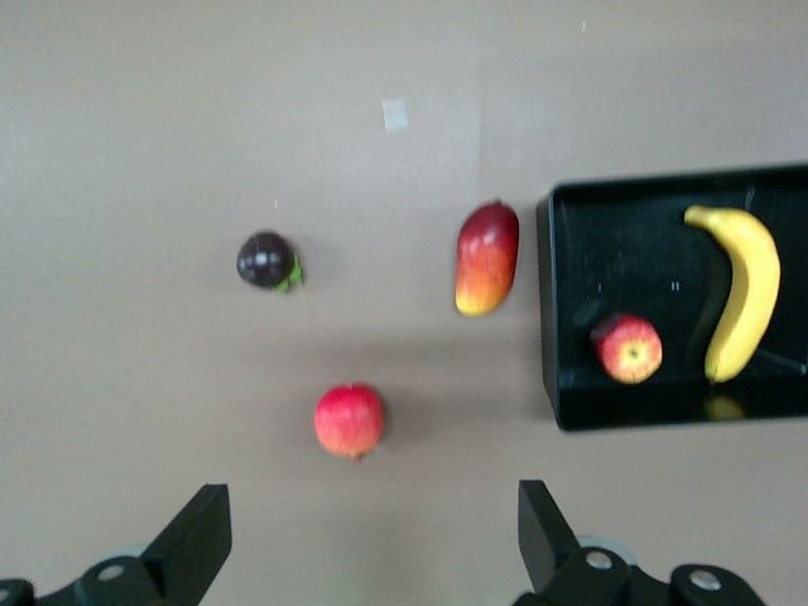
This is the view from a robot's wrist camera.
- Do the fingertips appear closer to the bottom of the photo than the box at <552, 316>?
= yes
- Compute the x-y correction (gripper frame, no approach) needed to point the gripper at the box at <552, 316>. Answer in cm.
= right by 14.8, then up by 2.8
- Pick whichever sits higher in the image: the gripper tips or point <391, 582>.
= the gripper tips
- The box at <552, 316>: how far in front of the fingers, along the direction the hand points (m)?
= 0.309
